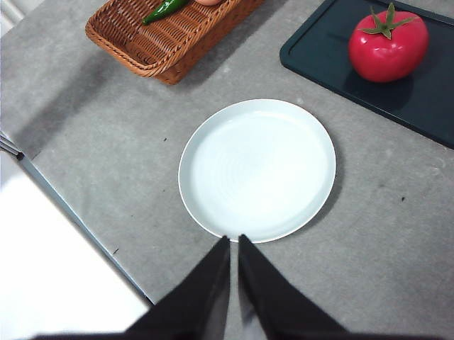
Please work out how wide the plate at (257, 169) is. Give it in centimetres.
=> 18.5 centimeters
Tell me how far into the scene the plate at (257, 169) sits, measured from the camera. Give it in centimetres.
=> 38.7 centimeters
